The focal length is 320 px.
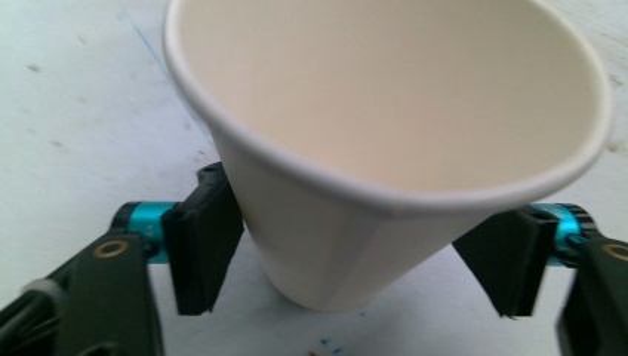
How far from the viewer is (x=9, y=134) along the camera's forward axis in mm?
146

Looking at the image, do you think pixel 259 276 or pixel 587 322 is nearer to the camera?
pixel 587 322

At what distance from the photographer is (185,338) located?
0.105m

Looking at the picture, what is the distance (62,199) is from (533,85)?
162 mm

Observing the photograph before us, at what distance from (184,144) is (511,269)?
5.42 inches

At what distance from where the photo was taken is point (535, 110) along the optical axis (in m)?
0.060

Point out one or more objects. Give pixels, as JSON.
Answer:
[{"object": "cup", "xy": [371, 149]}]

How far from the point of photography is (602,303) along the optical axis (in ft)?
0.180

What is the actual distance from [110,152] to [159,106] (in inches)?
1.36

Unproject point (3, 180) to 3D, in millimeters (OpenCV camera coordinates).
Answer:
(-129, 1, 132)

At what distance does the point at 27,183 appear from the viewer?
5.23 inches

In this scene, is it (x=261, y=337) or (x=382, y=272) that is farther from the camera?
(x=261, y=337)

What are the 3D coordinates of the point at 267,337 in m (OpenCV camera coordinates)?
(-0.016, 0.053, 0.107)

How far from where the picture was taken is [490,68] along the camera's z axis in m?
0.069

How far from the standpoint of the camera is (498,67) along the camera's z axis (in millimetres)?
68

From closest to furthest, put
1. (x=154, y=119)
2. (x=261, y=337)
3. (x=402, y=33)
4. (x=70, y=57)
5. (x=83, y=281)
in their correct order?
(x=83, y=281) < (x=402, y=33) < (x=261, y=337) < (x=154, y=119) < (x=70, y=57)

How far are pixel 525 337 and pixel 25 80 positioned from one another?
0.257m

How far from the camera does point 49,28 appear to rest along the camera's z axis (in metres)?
0.196
